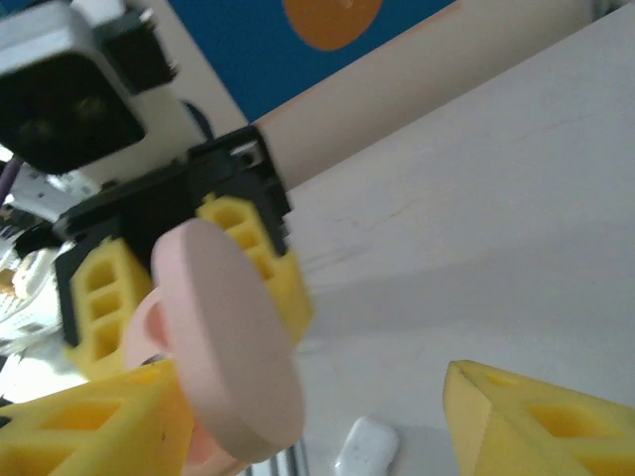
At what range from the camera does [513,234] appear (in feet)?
1.453

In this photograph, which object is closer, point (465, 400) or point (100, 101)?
point (465, 400)

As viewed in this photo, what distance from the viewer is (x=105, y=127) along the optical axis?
11.0 centimetres

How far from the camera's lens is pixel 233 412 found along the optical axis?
2.85 inches

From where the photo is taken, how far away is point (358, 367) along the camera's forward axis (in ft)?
1.378

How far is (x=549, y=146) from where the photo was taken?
1.664 feet

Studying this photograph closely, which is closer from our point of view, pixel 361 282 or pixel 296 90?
pixel 361 282

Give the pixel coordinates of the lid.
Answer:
(230, 342)

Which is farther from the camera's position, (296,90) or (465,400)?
(296,90)

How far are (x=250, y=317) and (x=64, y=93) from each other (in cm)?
7.4

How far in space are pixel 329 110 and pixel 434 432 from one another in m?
0.551

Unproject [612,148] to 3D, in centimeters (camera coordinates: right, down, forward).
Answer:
(35.3, -10.7, 45.9)

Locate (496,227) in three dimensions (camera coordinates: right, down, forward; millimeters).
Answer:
(215, -12, 460)

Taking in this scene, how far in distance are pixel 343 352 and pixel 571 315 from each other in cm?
22.8

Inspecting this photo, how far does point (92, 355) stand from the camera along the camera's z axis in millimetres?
124

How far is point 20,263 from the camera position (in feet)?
2.715

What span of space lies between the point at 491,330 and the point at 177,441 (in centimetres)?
36.3

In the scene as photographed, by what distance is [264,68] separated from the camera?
64.3 centimetres
